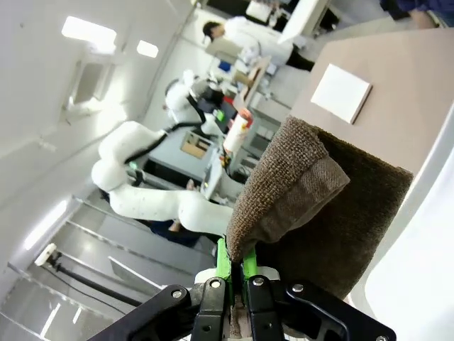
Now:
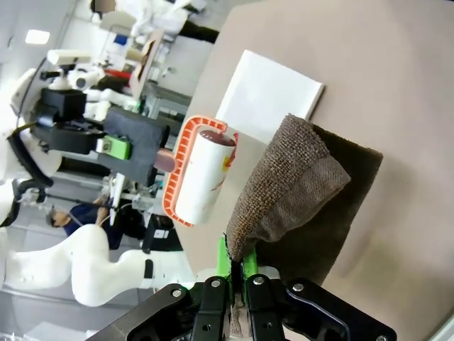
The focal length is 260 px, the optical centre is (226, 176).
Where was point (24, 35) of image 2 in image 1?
[136, 44]
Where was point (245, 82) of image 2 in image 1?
[328, 81]
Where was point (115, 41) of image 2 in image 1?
[219, 66]
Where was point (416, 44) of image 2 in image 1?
[415, 56]
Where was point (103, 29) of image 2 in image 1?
[208, 54]
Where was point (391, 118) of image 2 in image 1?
[400, 95]
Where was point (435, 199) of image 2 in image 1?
[417, 125]
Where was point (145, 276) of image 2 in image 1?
hidden
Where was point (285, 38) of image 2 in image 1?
[355, 63]
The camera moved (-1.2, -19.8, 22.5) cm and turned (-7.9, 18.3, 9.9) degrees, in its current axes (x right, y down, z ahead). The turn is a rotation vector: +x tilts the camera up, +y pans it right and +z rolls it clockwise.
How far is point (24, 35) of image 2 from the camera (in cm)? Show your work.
In image 1: (136, 44)
Lens distortion: too large to triangulate
Depth by eye ≈ 228.4 cm
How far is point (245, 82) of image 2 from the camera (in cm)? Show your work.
In image 1: (328, 81)
Lens distortion: too large to triangulate
Depth by eye ≈ 33.9 cm
